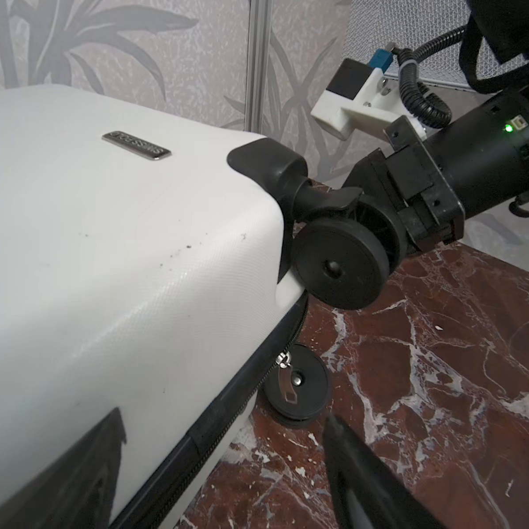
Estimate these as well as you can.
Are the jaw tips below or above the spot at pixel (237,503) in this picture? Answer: above
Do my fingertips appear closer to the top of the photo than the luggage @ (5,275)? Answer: no
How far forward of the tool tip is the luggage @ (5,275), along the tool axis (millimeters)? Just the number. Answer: 26
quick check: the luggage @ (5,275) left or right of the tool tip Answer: left
